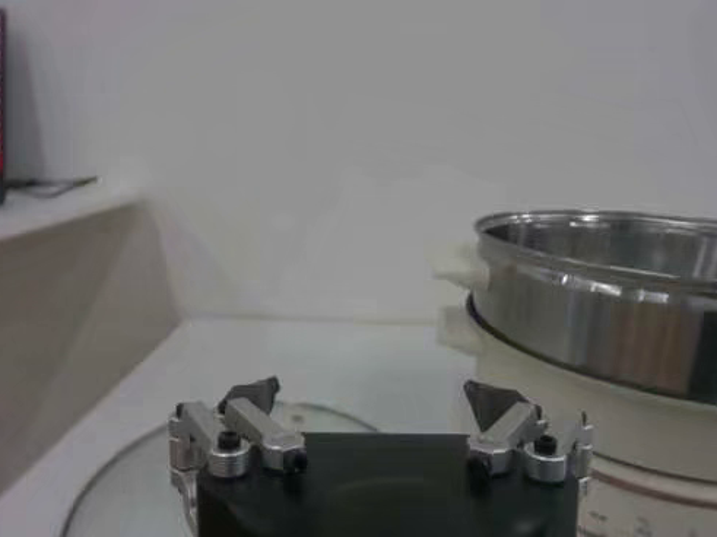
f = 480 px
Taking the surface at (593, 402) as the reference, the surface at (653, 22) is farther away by 320 mm.
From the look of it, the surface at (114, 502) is 401 mm from the camera.
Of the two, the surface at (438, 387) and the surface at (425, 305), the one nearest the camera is the surface at (438, 387).
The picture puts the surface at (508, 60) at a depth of 666 mm.
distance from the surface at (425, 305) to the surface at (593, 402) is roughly 449 mm
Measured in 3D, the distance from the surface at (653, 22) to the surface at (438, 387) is 558 mm.
